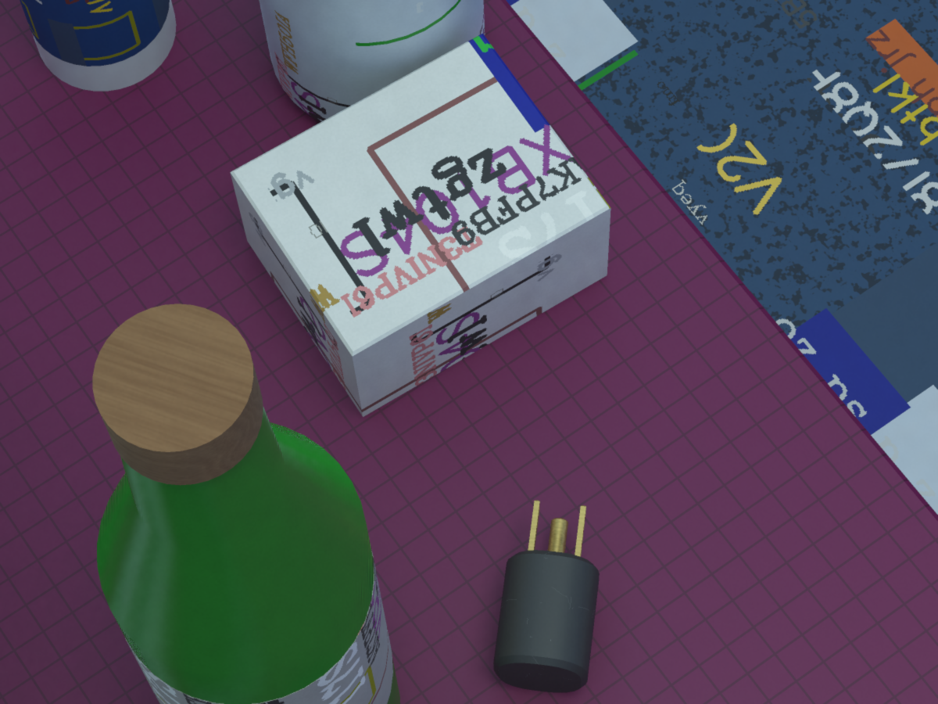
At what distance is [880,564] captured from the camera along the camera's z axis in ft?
2.20

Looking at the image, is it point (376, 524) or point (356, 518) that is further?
point (376, 524)

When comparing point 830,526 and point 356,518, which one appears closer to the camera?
point 356,518

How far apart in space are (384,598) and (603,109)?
0.83 m

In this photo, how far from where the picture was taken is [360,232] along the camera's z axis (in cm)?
66.8

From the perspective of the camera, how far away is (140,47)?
72.6 centimetres

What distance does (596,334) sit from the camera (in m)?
0.70

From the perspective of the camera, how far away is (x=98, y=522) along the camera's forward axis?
68.3 centimetres

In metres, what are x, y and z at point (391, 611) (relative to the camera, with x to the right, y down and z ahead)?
(-0.022, 0.072, 0.670)

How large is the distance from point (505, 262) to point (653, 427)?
68 millimetres

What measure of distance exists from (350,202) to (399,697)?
0.14 metres

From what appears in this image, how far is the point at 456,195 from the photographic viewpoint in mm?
672

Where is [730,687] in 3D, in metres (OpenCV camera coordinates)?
(0.071, 0.091, 0.658)

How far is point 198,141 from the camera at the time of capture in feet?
2.40

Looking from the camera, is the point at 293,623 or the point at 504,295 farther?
the point at 504,295

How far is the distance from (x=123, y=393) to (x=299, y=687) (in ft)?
0.39

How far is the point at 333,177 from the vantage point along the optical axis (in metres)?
0.68

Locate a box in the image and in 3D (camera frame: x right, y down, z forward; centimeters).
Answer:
(424, 223), at (-1.2, -3.6, 66.9)
